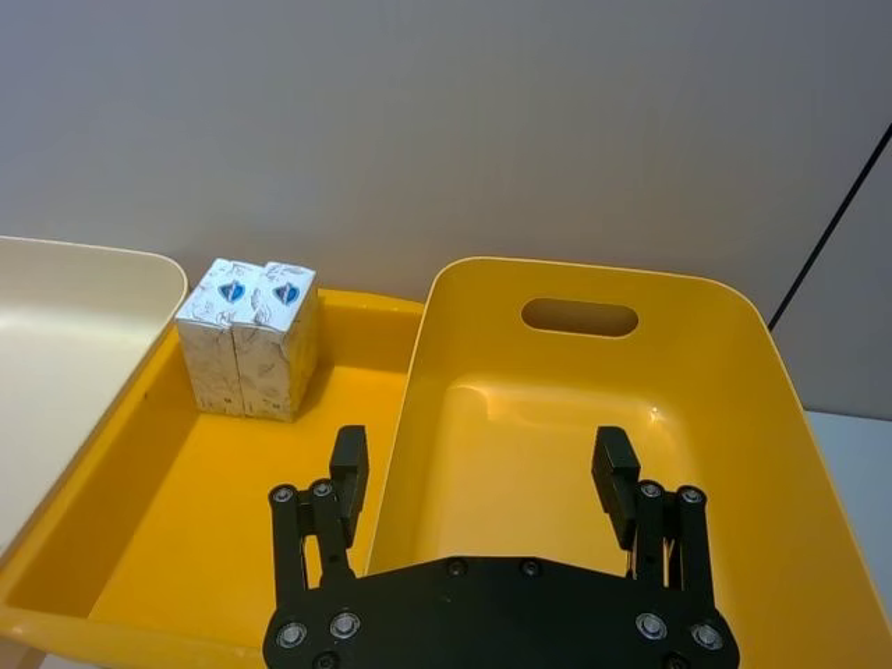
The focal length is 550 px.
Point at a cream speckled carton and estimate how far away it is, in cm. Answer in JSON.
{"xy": [276, 340], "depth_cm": 33.6}
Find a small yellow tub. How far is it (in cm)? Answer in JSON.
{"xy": [537, 354], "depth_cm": 41.0}
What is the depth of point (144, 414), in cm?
33.5
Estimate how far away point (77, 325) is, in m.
0.46
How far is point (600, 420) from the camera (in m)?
0.41
